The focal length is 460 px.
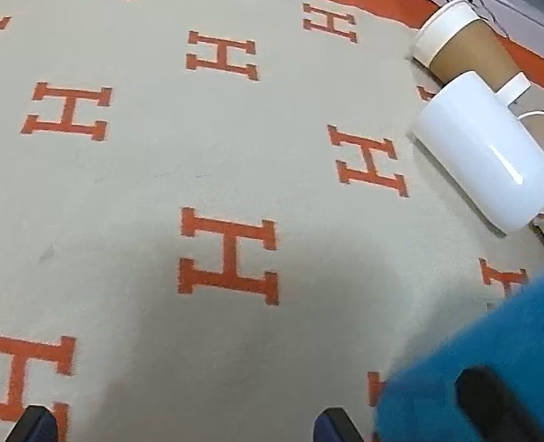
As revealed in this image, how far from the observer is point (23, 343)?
0.537ft

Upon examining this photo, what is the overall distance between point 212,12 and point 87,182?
185 mm

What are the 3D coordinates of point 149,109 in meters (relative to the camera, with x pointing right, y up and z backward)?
(-0.068, 0.065, -0.250)

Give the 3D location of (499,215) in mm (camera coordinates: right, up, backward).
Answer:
(143, 8, -260)

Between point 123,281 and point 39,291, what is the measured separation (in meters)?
0.04

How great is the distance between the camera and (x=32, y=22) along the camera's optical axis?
0.894 feet

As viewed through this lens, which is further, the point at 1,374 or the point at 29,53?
the point at 29,53

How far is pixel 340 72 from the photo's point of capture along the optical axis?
0.32 metres

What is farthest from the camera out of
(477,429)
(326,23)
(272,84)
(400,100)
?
(326,23)

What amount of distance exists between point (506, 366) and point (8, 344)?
0.19 m

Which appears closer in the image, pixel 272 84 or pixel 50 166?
pixel 50 166

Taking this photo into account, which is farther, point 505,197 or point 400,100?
point 400,100

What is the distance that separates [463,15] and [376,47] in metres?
0.08

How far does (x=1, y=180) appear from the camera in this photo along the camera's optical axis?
0.20 m

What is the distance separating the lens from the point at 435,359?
0.17 m

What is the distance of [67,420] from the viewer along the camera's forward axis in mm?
153

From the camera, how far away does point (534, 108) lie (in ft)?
1.34

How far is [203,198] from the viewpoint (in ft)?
0.75

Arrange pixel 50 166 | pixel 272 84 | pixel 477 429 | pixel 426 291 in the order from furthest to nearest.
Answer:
pixel 272 84, pixel 426 291, pixel 50 166, pixel 477 429

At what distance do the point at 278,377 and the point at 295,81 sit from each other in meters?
0.20

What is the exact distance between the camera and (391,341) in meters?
0.21

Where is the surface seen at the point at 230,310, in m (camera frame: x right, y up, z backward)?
(-0.018, -0.040, -0.199)
